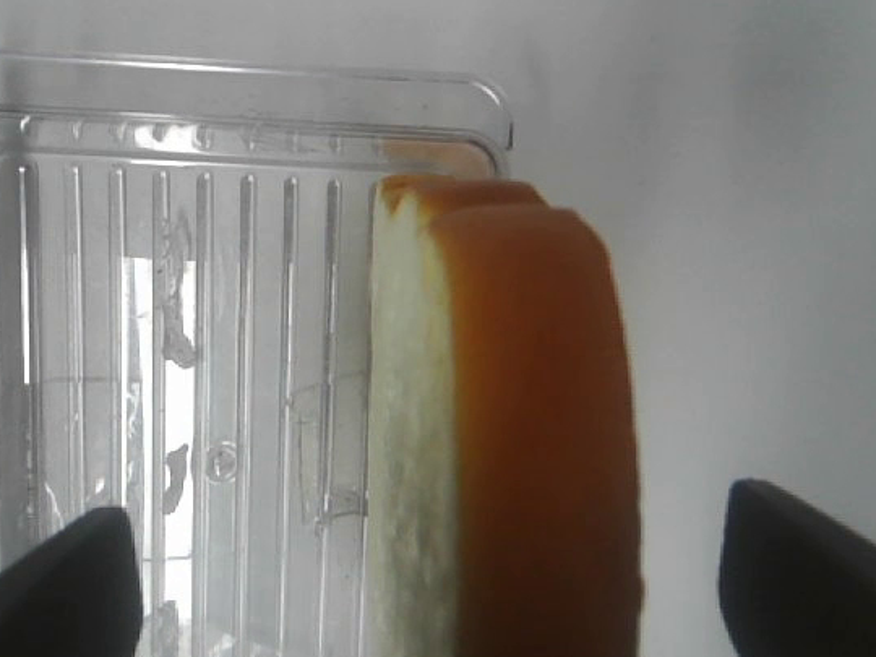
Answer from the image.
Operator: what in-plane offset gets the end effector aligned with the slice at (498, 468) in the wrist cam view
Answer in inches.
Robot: right: 0.3 and up: 1.2
